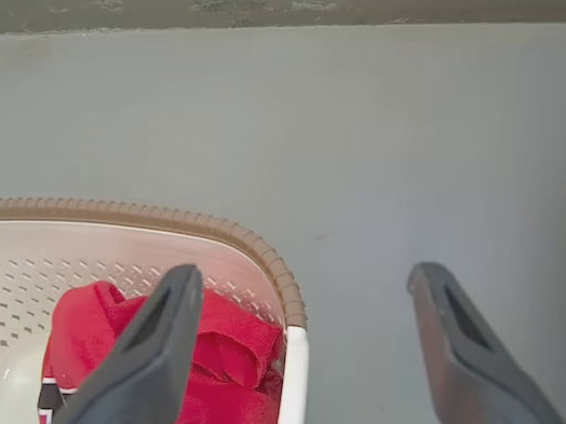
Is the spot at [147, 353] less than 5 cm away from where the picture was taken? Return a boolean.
false
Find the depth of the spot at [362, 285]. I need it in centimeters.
37.9
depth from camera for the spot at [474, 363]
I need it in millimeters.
81
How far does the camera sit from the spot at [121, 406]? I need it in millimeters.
76
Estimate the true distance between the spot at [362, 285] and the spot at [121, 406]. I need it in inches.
12.4
